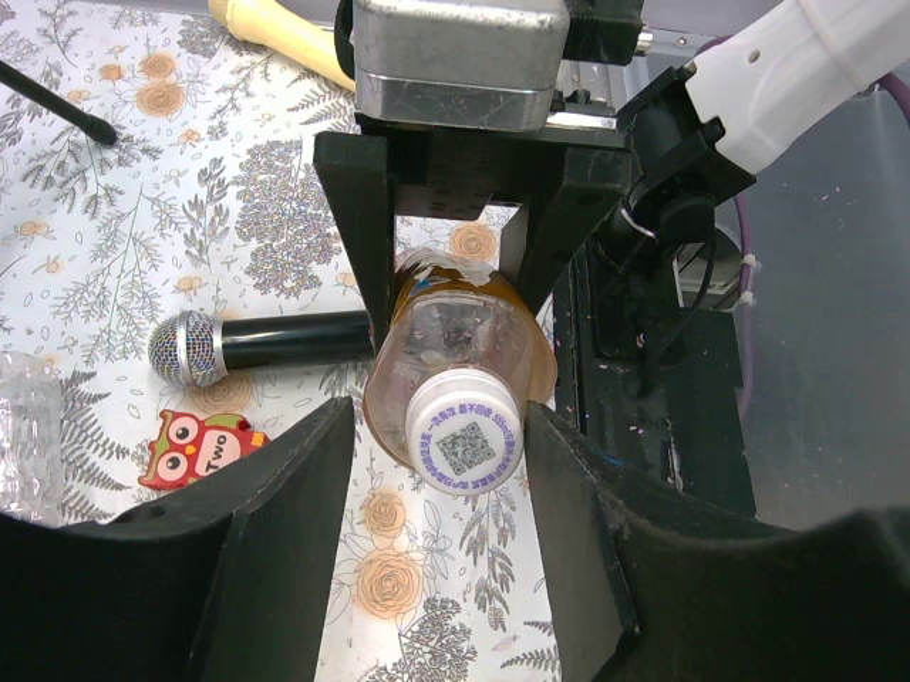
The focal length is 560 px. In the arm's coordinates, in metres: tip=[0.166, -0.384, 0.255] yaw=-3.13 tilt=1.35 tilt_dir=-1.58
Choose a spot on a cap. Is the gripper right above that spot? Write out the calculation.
Cap: at (462, 422)
Where the gripper would land: (438, 413)
Gap right in the image ≈ 0.005 m
Gap up in the image ≈ -0.006 m
Image right, in the arm's axes = (cos(yaw), sin(yaw)) = (cos(-3.13), sin(-3.13)) = (-1.000, -0.012)
Image up, in the arm's axes = (-sin(yaw), cos(yaw)) = (0.012, -1.000)
Move = gap right * image right + gap up * image up = 0.005 * (-1.000, -0.012) + (-0.006) * (0.012, -1.000) = (-0.005, 0.006) m
Target = tip + move = (0.166, -0.384) + (-0.005, 0.006) = (0.161, -0.378) m
Length of the move = sqrt((-0.005)^2 + 0.006^2) = 0.008 m
Lined up (within 0.02 m)? 0.008 < 0.02, so yes
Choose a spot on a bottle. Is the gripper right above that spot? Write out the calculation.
Bottle: at (465, 355)
Where the gripper would land: (438, 413)
Gap right in the image ≈ 0.008 m
Gap up in the image ≈ 0.021 m
Image right, in the arm's axes = (cos(yaw), sin(yaw)) = (cos(-3.13), sin(-3.13)) = (-1.000, -0.012)
Image up, in the arm's axes = (-sin(yaw), cos(yaw)) = (0.012, -1.000)
Move = gap right * image right + gap up * image up = 0.008 * (-1.000, -0.012) + 0.021 * (0.012, -1.000) = (-0.008, -0.021) m
Target = tip + move = (0.166, -0.384) + (-0.008, -0.021) = (0.158, -0.405) m
Length of the move = sqrt((-0.008)^2 + (-0.021)^2) = 0.022 m
Lined up (within 0.02 m)? 0.022 >= 0.02, so no
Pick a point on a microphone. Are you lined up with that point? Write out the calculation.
Microphone: at (194, 347)
Where the gripper would land: (438, 413)
Gap right in the image ≈ -0.138 m
Gap up in the image ≈ 0.102 m
Image right, in the arm's axes = (cos(yaw), sin(yaw)) = (cos(-3.13), sin(-3.13)) = (-1.000, -0.012)
Image up, in the arm's axes = (-sin(yaw), cos(yaw)) = (0.012, -1.000)
Move = gap right * image right + gap up * image up = -0.138 * (-1.000, -0.012) + 0.102 * (0.012, -1.000) = (0.139, -0.100) m
Target = tip + move = (0.166, -0.384) + (0.139, -0.100) = (0.305, -0.484) m
Length of the move = sqrt(0.139^2 + (-0.100)^2) = 0.171 m
Lined up (within 0.02 m)? 0.171 >= 0.02, so no
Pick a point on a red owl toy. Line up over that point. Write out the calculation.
Red owl toy: at (191, 448)
Where the gripper would land: (438, 413)
Gap right in the image ≈ -0.137 m
Gap up in the image ≈ 0.048 m (measured parallel to the ground, though from here the point appears below the landing spot)
Image right, in the arm's axes = (cos(yaw), sin(yaw)) = (cos(-3.13), sin(-3.13)) = (-1.000, -0.012)
Image up, in the arm's axes = (-sin(yaw), cos(yaw)) = (0.012, -1.000)
Move = gap right * image right + gap up * image up = -0.137 * (-1.000, -0.012) + 0.048 * (0.012, -1.000) = (0.138, -0.046) m
Target = tip + move = (0.166, -0.384) + (0.138, -0.046) = (0.304, -0.430) m
Length of the move = sqrt(0.138^2 + (-0.046)^2) = 0.145 m
Lined up already (within 0.02 m)? 0.145 >= 0.02, so no
